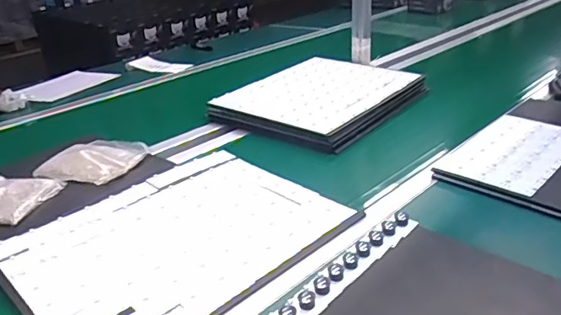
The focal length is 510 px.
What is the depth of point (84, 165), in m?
1.007
